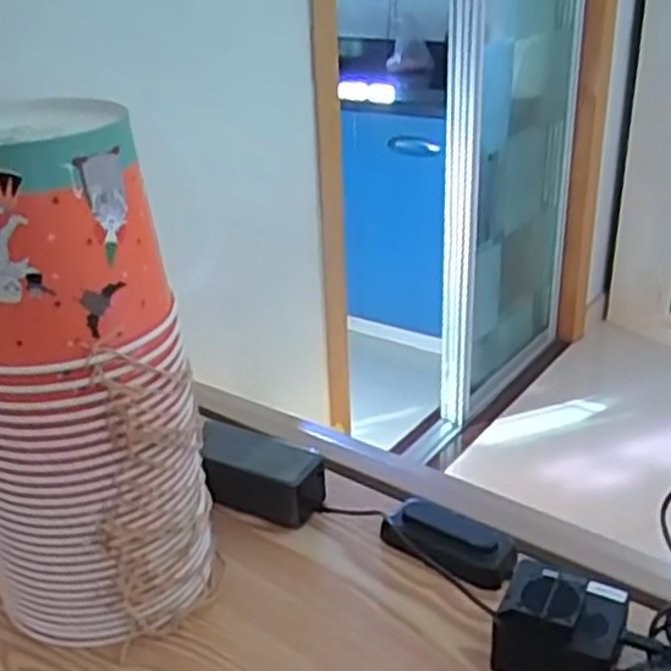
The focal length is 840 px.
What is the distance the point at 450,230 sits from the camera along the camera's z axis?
8.090ft

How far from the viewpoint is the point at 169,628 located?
2.015 ft

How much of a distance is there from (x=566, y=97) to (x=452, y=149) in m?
0.386

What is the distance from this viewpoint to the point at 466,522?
694mm

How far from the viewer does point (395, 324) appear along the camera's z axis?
8.971 ft

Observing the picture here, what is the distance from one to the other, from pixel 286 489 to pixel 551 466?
5.116ft

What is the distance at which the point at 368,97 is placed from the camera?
7.750 ft

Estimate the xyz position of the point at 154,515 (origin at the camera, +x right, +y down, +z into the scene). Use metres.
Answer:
(-0.124, 0.123, 0.574)

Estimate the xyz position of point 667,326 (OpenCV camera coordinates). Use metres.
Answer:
(1.057, -0.027, 2.721)

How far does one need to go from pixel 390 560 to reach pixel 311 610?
0.081 metres

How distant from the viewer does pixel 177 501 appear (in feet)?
1.939

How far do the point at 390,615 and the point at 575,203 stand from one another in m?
2.214

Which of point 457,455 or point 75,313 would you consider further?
point 457,455

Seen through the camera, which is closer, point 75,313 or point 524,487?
point 75,313

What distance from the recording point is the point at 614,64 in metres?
2.502

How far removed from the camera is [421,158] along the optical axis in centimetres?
242.3

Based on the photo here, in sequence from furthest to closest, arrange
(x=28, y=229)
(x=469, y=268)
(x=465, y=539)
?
(x=469, y=268) > (x=465, y=539) > (x=28, y=229)

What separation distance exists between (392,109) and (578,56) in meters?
0.568

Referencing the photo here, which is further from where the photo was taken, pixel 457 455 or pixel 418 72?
pixel 418 72

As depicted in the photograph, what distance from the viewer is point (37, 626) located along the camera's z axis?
0.599m

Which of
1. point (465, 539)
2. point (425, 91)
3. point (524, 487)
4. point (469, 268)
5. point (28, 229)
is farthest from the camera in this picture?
point (425, 91)

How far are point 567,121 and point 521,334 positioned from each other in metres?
0.637

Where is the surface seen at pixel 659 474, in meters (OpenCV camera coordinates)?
(0.809, 0.348, 2.132)
